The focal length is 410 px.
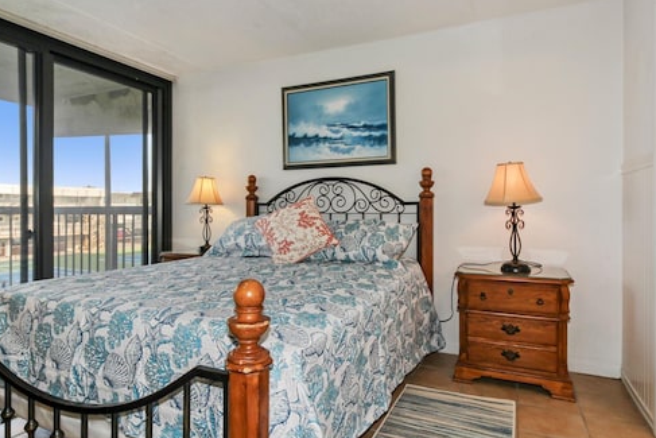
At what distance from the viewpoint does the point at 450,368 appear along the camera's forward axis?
2.77 metres

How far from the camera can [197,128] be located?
4110 millimetres

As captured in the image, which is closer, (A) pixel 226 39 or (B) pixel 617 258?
(B) pixel 617 258

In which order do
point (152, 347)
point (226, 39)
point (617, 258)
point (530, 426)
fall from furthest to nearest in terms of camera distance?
point (226, 39) > point (617, 258) > point (530, 426) > point (152, 347)

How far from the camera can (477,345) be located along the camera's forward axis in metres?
2.51

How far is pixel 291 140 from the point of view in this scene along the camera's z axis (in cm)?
361

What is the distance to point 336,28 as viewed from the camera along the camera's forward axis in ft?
10.1

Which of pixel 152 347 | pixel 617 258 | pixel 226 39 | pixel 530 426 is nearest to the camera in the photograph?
pixel 152 347

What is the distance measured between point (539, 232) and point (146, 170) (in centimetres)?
356

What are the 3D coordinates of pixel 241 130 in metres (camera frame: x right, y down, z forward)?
(-0.81, -0.84, 3.88)

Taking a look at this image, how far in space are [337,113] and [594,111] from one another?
6.01ft

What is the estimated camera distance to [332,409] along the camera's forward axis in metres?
1.43

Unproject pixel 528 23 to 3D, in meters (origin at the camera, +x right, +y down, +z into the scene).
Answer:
(1.39, -1.35, 2.83)

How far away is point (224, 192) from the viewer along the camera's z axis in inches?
156

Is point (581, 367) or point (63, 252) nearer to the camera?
point (581, 367)

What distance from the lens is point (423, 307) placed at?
270 centimetres

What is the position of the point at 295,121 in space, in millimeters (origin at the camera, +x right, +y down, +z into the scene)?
(-283, -848, 3586)

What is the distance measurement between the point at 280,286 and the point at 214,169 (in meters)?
2.35

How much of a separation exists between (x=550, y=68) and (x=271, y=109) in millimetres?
2232

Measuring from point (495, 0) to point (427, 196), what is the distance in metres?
1.35

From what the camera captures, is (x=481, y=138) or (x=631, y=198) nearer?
(x=631, y=198)

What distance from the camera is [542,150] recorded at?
2.80 m

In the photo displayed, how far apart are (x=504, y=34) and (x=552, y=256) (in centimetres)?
159
